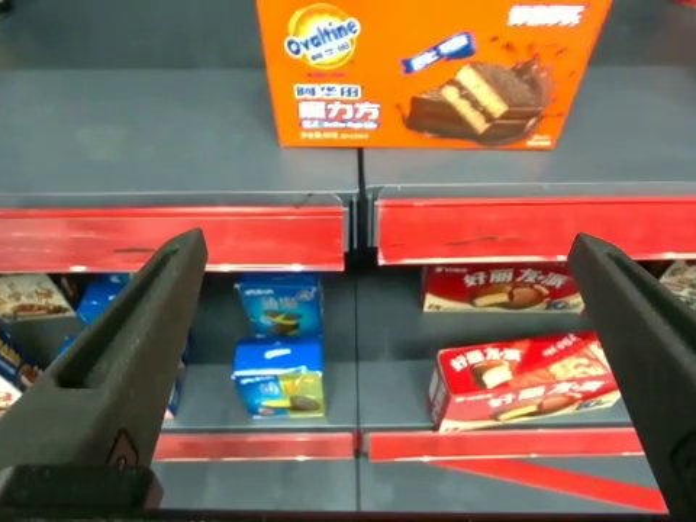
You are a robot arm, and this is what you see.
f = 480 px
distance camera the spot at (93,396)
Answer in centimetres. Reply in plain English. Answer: The distance between the lens and the spot at (93,396) is 7.4 cm.
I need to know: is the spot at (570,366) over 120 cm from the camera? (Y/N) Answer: N.
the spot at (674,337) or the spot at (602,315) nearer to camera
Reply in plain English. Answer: Between the spot at (674,337) and the spot at (602,315), the lens is nearest to the spot at (674,337).
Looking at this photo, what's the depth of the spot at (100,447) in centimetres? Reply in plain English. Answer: The z-distance from the camera to the spot at (100,447) is 7.1 cm.
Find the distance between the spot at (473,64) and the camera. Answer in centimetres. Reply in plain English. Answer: The spot at (473,64) appears at a camera distance of 27.5 cm.
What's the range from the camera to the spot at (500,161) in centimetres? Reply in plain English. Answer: The spot at (500,161) appears at a camera distance of 31.4 cm.
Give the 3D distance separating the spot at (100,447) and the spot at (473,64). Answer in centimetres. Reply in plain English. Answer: A straight line from the spot at (100,447) to the spot at (473,64) would be 27.3 cm long.
